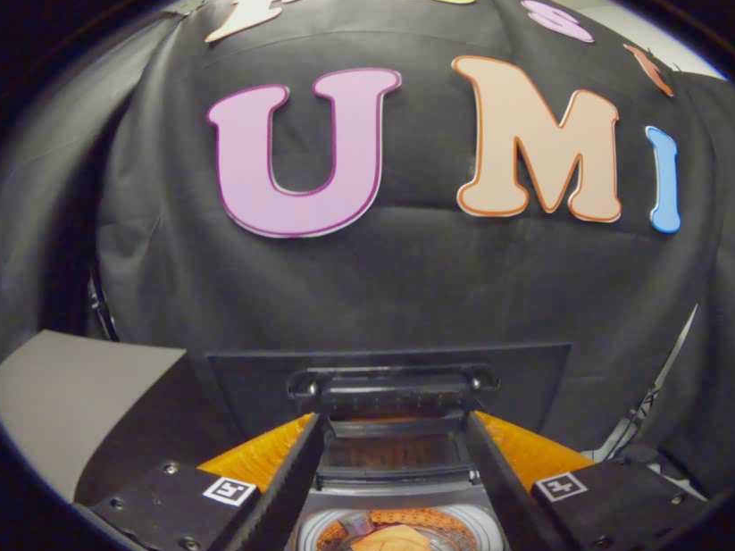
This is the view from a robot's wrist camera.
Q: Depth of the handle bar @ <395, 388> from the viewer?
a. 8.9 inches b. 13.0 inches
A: a
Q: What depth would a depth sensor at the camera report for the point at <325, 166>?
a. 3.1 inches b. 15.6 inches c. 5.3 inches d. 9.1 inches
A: b
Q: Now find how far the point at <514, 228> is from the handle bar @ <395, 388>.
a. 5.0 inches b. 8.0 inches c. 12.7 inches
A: c
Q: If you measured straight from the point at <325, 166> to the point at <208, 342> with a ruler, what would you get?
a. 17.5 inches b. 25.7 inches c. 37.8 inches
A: a
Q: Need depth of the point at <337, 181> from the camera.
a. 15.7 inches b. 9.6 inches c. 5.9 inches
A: a
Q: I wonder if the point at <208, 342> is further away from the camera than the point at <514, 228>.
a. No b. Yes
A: b
